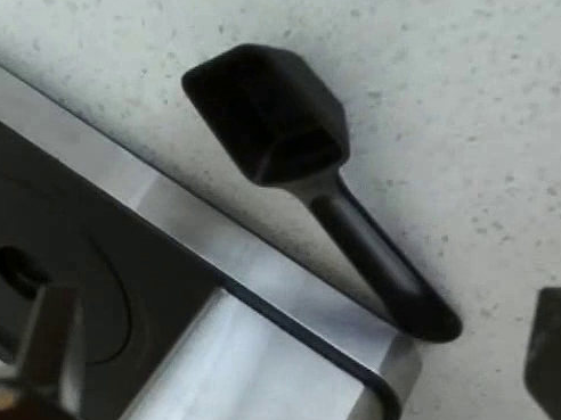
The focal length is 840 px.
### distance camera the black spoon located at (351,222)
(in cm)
Approximately 32.2 cm.

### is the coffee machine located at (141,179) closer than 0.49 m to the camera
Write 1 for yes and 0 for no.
1

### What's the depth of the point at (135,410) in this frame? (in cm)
I'd say 30.1 cm.

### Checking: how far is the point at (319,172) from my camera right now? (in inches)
11.9 in from the camera.

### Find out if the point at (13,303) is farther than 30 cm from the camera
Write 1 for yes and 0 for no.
1

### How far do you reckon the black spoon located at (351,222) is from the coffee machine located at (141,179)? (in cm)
Just about 8.9 cm.

